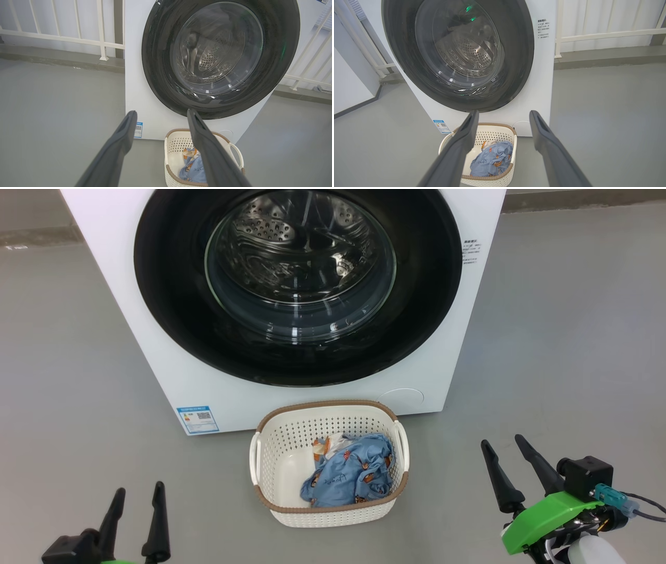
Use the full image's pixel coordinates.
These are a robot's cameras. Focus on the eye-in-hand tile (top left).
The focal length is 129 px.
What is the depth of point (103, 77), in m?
1.092
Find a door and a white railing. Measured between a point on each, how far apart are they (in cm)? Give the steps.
Door: pixel (155, 52), depth ≈ 37.9 cm
White railing: pixel (78, 38), depth ≈ 112.4 cm
Gap in the image plane ≈ 82.7 cm
Depth gap = 112.4 - 37.9 = 74.5 cm
Straight-line distance = √(gap in the image plane² + depth gap²) = √(82.7² + 74.5²) = 111.3 cm
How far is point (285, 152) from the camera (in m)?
0.715
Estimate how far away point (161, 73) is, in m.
0.417
